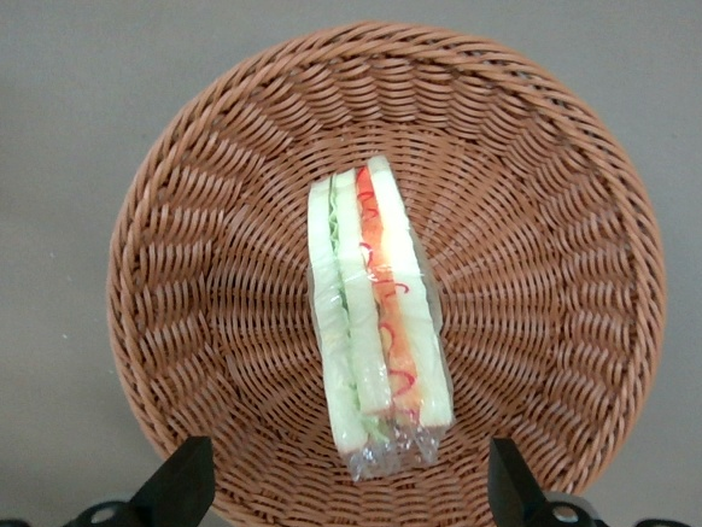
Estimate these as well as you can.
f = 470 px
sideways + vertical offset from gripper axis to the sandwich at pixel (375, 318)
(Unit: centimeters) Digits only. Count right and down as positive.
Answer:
(0.7, -3.7)
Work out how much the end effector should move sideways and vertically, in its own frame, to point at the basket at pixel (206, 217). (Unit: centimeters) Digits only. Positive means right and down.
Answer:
(-9.1, -7.9)
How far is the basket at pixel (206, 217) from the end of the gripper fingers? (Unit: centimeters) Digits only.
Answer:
16.8
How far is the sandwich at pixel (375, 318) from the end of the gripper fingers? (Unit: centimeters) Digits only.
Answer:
5.3
